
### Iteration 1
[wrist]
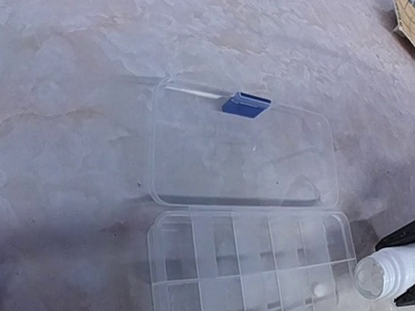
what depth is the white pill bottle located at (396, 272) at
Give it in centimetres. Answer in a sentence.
The camera sees the white pill bottle located at (396, 272) at a depth of 16.2 centimetres.
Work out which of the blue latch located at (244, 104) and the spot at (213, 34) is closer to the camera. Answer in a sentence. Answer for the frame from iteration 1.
Weighing the blue latch located at (244, 104) against the spot at (213, 34) for camera distance, the nearer is the blue latch located at (244, 104).
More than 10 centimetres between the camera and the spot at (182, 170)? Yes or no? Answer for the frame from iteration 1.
Yes.

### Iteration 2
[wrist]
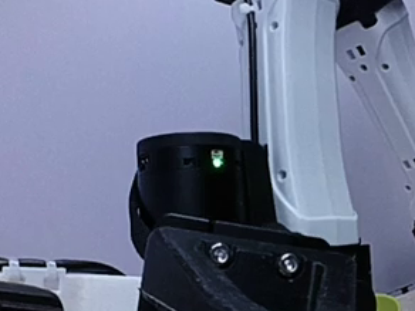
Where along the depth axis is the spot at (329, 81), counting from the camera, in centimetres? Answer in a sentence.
Relative to the camera, the spot at (329, 81) sits at a depth of 30.1 centimetres.
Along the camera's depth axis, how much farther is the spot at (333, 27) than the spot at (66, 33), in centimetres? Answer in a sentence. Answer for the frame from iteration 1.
Measured from the camera, the spot at (333, 27) sits behind the spot at (66, 33) by 17.3 centimetres.

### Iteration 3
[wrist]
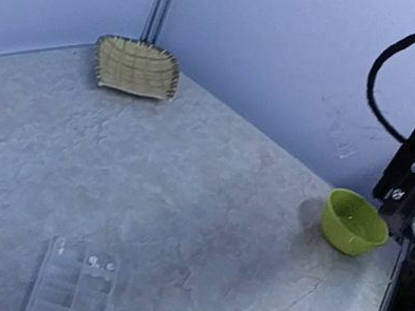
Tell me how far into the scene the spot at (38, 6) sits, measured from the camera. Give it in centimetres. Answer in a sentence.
Seen from the camera, the spot at (38, 6) lies at a depth of 60.5 centimetres.
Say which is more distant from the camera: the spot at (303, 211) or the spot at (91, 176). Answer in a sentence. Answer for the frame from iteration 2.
Between the spot at (303, 211) and the spot at (91, 176), the object deeper in the scene is the spot at (91, 176).
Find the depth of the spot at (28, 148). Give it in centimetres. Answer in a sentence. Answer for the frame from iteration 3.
Relative to the camera, the spot at (28, 148) sits at a depth of 43.2 centimetres.

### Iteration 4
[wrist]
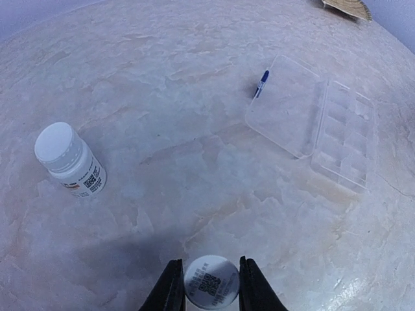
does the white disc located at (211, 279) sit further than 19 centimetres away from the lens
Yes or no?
No.
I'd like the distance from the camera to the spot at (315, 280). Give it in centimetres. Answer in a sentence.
The z-distance from the camera to the spot at (315, 280) is 13.7 centimetres.

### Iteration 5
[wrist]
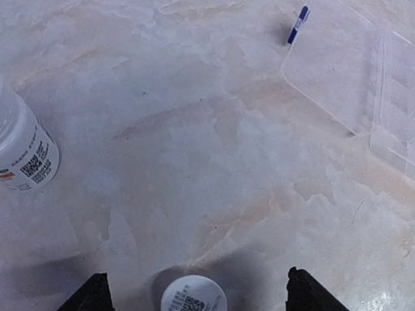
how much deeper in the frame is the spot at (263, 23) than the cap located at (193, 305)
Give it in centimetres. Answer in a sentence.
The additional distance from the camera to the spot at (263, 23), beyond the cap located at (193, 305), is 9.1 centimetres.
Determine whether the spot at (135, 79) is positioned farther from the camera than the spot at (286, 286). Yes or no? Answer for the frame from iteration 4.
Yes.
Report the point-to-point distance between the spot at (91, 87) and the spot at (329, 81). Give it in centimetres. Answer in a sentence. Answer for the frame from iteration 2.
The distance separating the spot at (91, 87) and the spot at (329, 81) is roughly 50.4 centimetres.
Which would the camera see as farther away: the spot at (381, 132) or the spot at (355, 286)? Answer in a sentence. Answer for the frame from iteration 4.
Between the spot at (381, 132) and the spot at (355, 286), the object deeper in the scene is the spot at (381, 132).
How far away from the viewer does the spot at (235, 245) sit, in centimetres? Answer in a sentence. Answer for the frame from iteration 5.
From the lens, the spot at (235, 245) is about 12.1 centimetres away.
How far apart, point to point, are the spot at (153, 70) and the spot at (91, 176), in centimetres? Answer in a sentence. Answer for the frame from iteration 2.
The distance of the spot at (153, 70) from the spot at (91, 176) is about 19.3 centimetres.
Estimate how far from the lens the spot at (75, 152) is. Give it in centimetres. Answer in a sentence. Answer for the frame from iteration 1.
The image puts the spot at (75, 152) at a depth of 16.0 centimetres.
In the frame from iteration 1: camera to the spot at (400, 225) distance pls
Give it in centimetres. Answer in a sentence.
The distance between the lens and the spot at (400, 225) is 26.1 centimetres.
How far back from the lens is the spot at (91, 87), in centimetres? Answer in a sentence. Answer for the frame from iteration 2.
From the lens, the spot at (91, 87) is about 73.6 centimetres away.
